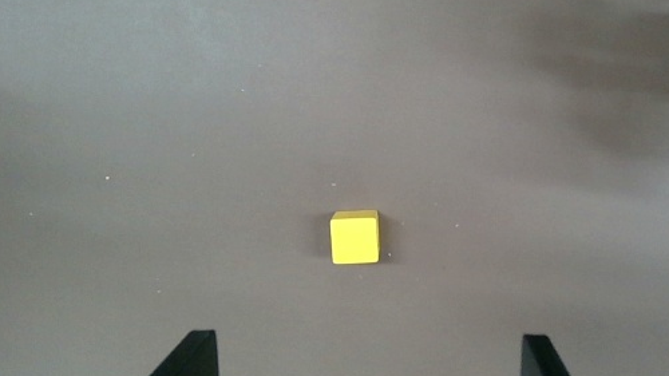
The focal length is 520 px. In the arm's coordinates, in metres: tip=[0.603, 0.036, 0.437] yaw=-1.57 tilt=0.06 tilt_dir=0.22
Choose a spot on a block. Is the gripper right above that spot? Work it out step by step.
Block: pixel (353, 237)
Spot straight below the gripper: (401, 189)
Offset right in the picture ≈ -0.051 m
Offset up in the picture ≈ -0.046 m
Picture right, in the arm's axes = (cos(yaw), sin(yaw)) = (cos(-1.57), sin(-1.57)) = (0.001, -1.000)
Picture up, in the arm's axes = (-sin(yaw), cos(yaw)) = (1.000, 0.001)
Move = offset right * picture right + offset up * picture up = -0.051 * (0.001, -1.000) + (-0.046) * (1.000, 0.001) = (-0.046, 0.051) m
Target = tip + move = (0.603, 0.036) + (-0.046, 0.051) = (0.557, 0.087) m
Distance to move = sqrt((-0.046)^2 + 0.051^2) = 0.069 m
Lined up (within 0.02 m)? 0.069 >= 0.02, so no
